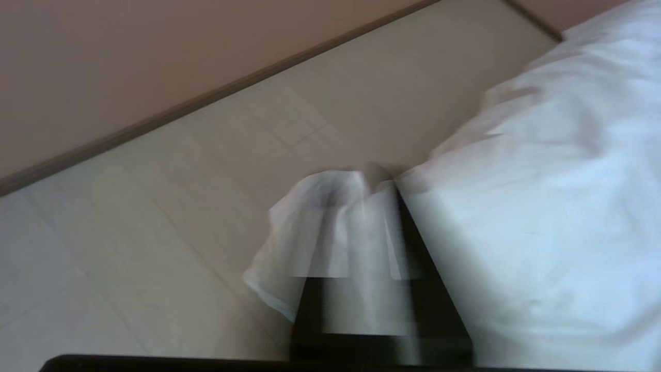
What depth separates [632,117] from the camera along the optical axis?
434mm

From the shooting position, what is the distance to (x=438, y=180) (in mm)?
395

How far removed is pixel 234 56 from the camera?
3.168ft

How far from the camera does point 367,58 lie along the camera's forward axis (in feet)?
4.19

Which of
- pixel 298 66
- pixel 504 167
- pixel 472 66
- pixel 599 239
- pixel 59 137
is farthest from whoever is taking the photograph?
pixel 472 66

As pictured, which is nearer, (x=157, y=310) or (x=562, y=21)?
(x=157, y=310)

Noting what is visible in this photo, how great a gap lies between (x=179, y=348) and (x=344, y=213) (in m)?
0.54

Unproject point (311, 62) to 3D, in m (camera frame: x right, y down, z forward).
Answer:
(-0.069, -0.459, 1.191)

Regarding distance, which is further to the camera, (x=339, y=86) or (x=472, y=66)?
(x=472, y=66)

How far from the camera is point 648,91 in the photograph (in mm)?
485

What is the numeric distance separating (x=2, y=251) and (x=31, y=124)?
275 mm

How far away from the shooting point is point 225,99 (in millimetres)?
1024

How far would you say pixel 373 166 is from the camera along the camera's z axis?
103.7cm

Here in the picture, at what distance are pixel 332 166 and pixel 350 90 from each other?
13.05 inches

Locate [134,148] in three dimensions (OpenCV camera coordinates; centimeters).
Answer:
(-52.1, -11.4, 88.0)

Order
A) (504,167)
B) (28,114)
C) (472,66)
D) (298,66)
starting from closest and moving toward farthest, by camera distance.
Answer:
1. (504,167)
2. (28,114)
3. (298,66)
4. (472,66)

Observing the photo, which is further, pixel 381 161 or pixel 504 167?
pixel 381 161

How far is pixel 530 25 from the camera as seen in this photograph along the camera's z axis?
1.70 metres

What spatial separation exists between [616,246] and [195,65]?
938 mm

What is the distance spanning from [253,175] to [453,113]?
78.0cm

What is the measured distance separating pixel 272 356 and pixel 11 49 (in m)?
0.75

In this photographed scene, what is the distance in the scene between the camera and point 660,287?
0.32 metres

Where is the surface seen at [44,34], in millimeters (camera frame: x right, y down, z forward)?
(-508, -277, 586)
